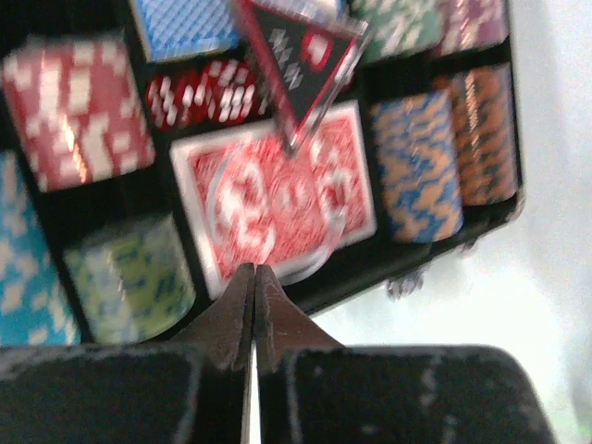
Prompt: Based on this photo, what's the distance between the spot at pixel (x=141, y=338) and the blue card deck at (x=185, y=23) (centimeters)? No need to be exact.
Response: 11 centimetres

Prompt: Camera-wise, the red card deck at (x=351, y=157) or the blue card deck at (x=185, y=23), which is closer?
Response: The blue card deck

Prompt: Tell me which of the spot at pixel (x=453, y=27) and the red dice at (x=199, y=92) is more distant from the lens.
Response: The spot at pixel (x=453, y=27)

